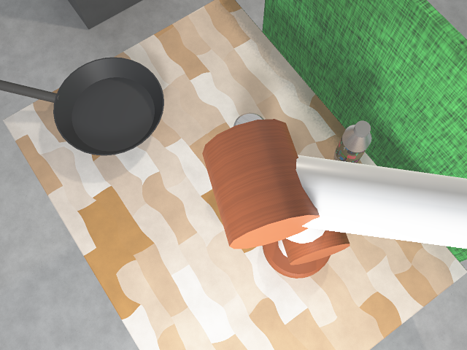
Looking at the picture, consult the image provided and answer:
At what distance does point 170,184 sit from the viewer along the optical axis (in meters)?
1.042

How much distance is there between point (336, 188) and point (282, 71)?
0.666 m

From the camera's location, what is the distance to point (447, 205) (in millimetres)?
527

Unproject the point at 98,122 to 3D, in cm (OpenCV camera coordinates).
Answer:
(-30.0, -11.6, 108.8)

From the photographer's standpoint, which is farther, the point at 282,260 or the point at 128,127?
the point at 128,127

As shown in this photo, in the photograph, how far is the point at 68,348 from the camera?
1.695m

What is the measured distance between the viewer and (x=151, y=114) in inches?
43.11

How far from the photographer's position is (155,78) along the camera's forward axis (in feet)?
3.541

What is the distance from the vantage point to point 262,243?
571 millimetres

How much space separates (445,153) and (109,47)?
154.2 centimetres

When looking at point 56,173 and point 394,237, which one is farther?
point 56,173

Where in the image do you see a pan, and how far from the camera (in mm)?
(103, 105), 1103 mm

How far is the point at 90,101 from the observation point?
1106 mm

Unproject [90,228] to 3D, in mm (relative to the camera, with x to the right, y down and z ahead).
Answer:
(-297, 111, 1009)

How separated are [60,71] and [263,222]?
182.5 cm

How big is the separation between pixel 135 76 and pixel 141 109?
8.3cm

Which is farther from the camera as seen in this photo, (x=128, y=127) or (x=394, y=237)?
(x=128, y=127)

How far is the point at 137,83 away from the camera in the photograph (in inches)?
44.16
